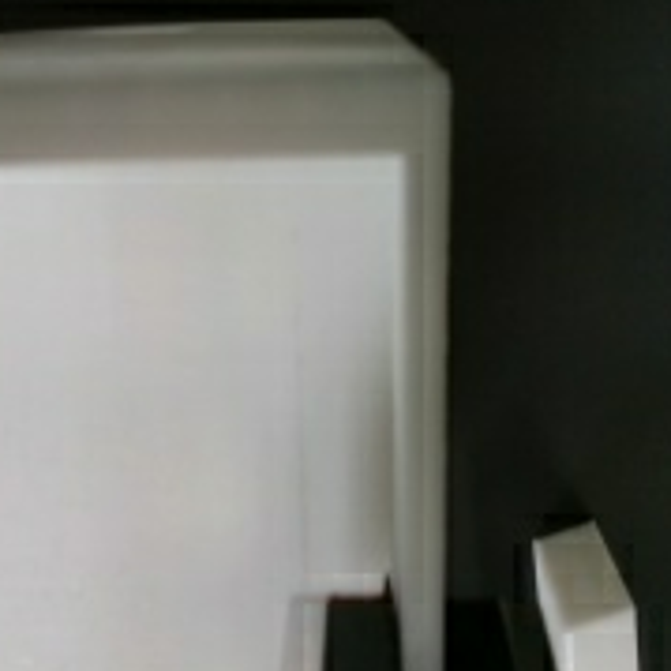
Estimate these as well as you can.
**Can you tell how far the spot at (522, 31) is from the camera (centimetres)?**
16.8 centimetres

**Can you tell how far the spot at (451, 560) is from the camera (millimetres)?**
196 millimetres

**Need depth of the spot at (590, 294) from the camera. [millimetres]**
180 millimetres

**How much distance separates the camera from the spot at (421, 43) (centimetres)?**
16.9 centimetres

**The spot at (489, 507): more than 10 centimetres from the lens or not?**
yes

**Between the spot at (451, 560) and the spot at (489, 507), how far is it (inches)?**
0.6 inches

